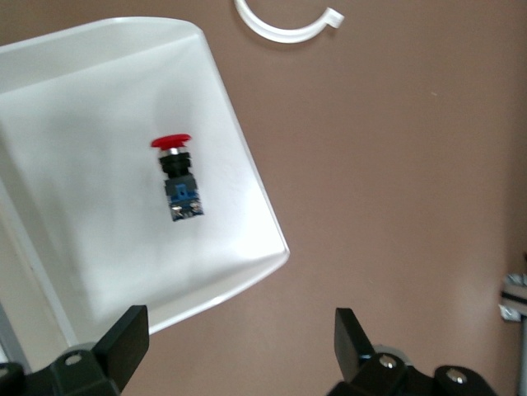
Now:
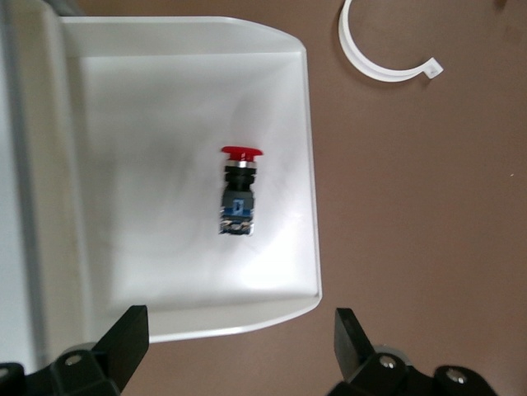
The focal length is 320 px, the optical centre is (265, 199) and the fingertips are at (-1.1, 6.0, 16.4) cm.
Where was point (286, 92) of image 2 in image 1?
[196, 75]
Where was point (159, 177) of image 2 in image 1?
[102, 189]
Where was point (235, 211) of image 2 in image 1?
[181, 196]
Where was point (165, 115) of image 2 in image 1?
[88, 129]
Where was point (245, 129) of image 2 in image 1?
[168, 120]
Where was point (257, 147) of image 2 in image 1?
[183, 132]
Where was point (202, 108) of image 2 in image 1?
[121, 112]
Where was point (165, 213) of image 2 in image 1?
[118, 220]
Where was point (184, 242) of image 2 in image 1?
[145, 239]
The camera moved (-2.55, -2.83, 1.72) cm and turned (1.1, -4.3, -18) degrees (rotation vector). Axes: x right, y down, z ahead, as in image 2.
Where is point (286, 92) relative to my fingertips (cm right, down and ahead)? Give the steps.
Same point in image 1: (196, 75)
Lens distortion: small
Without the rotation = (196, 75) rotated by (-1.1, 4.3, 18) degrees = (261, 72)
Shift in x = 261 - 286 = -25 px
Pixels from centre = 261 - 265 = -4 px
Depth = (focal length * move right - pixels from centre * move ahead) / shift = (320 * (-2.55) - (-4) * 1.72) / (-25) = (-816 - (-6.88)) / (-25) = -809.12 / (-25) = 32.4 cm
Right of the camera = (x - centre x) * depth / focal length = (286 - 265) * 32.4 / 320 = 2.1 cm
Down from the camera = (y - centre y) * depth / focal length = (92 - 199) * 32.4 / 320 = -10.8 cm
From the fingertips = (right, down, depth) - fingertips = (2.1, -10.8, 32.4) - (-1.1, 6.0, 16.4) = (3.2, -16.8, 16.0) cm
Would closing now pinch that exact spot? no
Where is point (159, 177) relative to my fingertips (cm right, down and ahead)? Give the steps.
Same point in image 1: (102, 189)
Lens distortion: small
Without the rotation = (102, 189) rotated by (-1.1, 4.3, 18) degrees = (141, 151)
Shift in y = 151 - 177 = -26 px
Pixels from centre = 151 - 199 = -48 px
Depth = (focal length * move down - pixels from centre * move ahead) / shift = (320 * (-2.83) - (-48) * 1.72) / (-26) = (-905.6 - (-82.56)) / (-26) = -823.04 / (-26) = 31.7 cm
Right of the camera = (x - centre x) * depth / focal length = (159 - 265) * 31.7 / 320 = -10.5 cm
Down from the camera = (y - centre y) * depth / focal length = (177 - 199) * 31.7 / 320 = -2.2 cm
From the fingertips = (right, down, depth) - fingertips = (-10.5, -2.2, 31.7) - (-1.1, 6.0, 16.4) = (-9.4, -8.2, 15.3) cm
Would closing now pinch that exact spot? no
